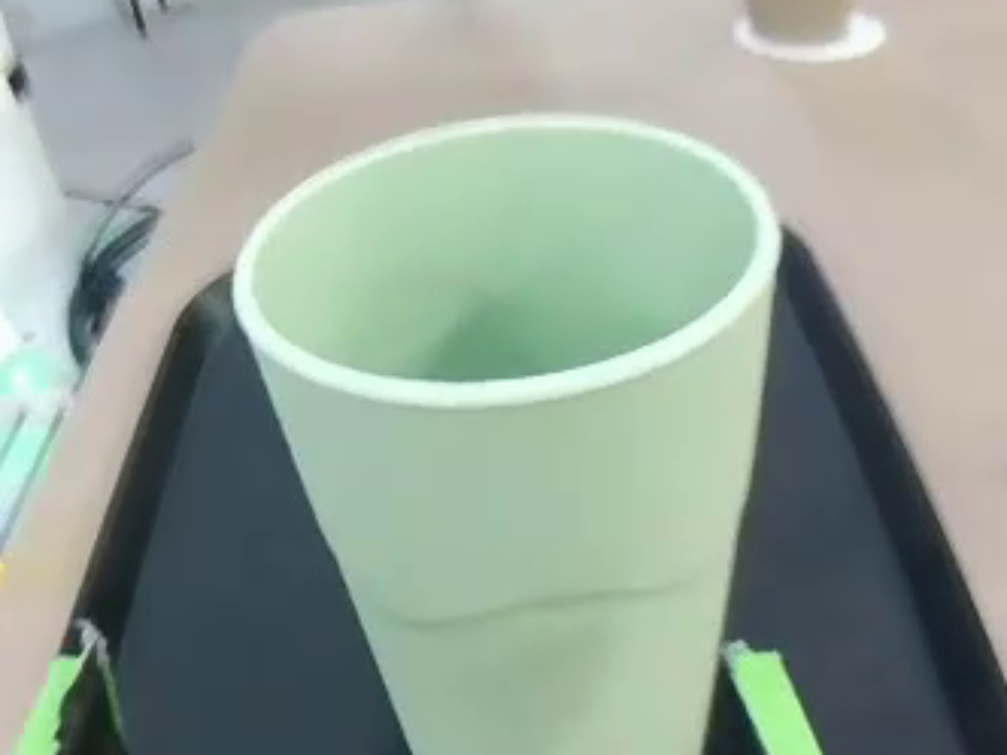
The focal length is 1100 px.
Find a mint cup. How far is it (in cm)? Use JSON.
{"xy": [505, 316], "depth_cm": 22.4}
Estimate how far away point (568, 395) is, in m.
0.141
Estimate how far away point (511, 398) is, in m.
0.141
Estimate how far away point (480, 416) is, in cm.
14.2
